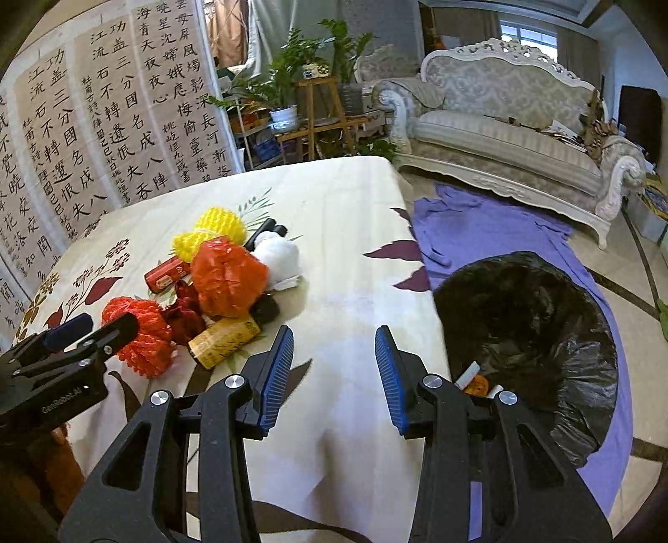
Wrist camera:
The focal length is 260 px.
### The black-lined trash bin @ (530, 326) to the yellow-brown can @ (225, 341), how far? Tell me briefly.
Looks like 373mm.

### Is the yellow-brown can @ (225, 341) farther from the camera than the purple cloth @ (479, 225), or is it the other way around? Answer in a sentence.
The more distant is the purple cloth.

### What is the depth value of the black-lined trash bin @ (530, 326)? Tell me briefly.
Around 281mm.

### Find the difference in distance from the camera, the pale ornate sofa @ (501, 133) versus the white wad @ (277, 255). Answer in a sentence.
It's 901mm farther away.

